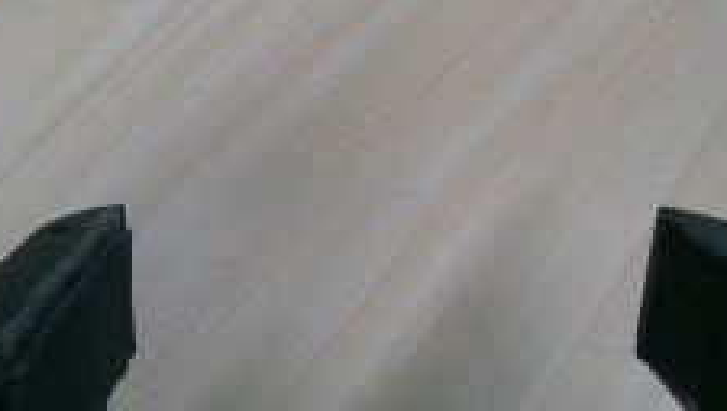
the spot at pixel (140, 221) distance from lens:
14.4 cm
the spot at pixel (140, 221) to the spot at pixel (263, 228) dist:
2.6 cm
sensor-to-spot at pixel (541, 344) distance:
14.3 cm
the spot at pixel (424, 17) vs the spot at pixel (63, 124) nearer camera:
the spot at pixel (63, 124)
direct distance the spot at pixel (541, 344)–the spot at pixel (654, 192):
4.7 cm
